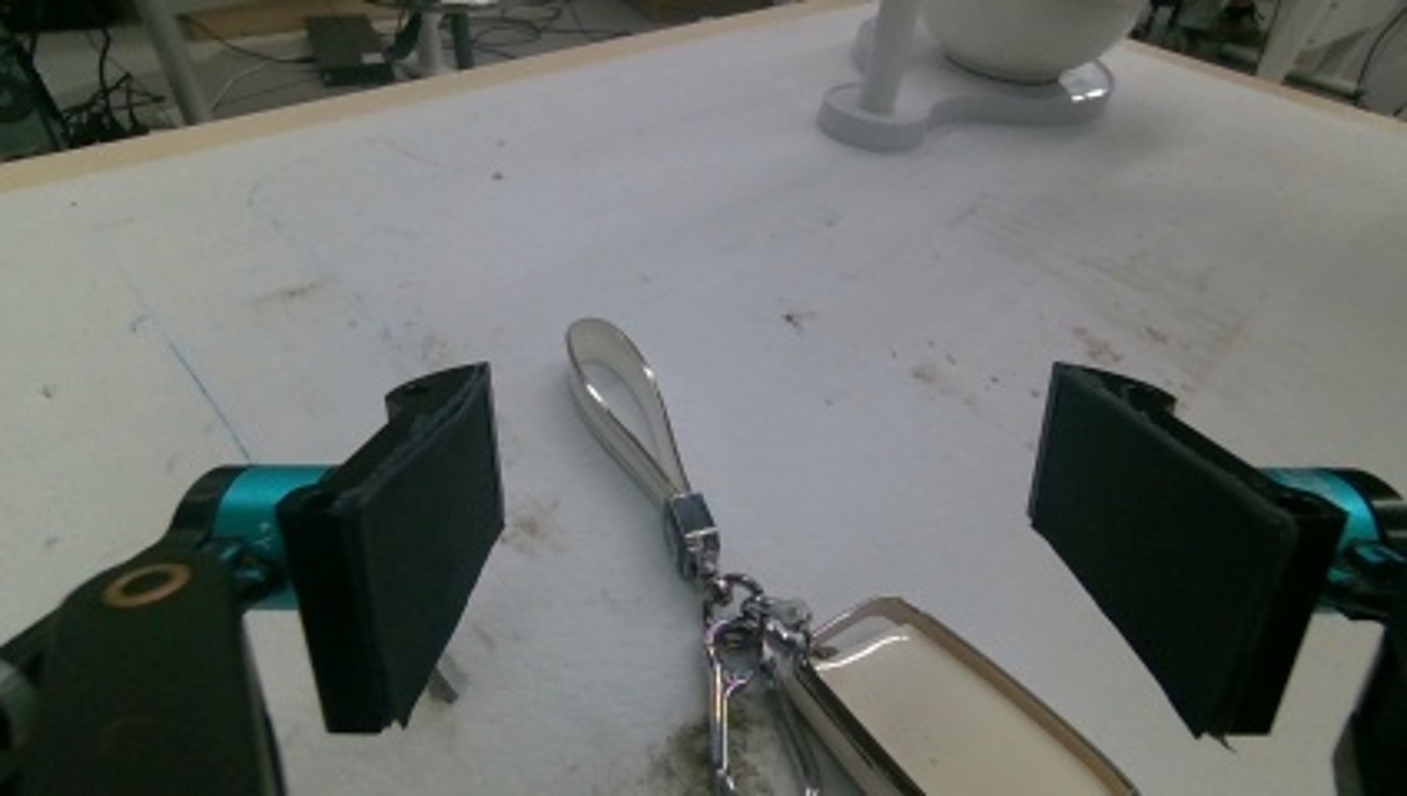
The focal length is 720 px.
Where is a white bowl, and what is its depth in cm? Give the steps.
Position in the image: (1017, 41)
Edges: (940, 41), (1116, 41)
Apparent size = 1116 - 940 = 176 px
True size ≈ 9.7 cm
Depth = focal length * true size / apparent size = 720 * 9.7 / 176 = 39.7 cm
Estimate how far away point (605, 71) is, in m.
0.432
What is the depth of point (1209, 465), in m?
0.075
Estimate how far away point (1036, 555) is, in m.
0.198
